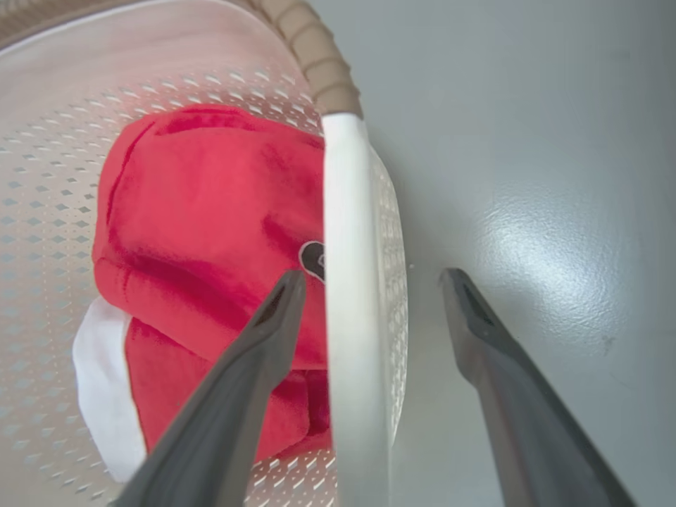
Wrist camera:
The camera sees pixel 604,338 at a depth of 17.2 cm.
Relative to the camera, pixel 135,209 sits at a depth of 15.3 cm.
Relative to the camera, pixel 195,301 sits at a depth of 14.5 cm.
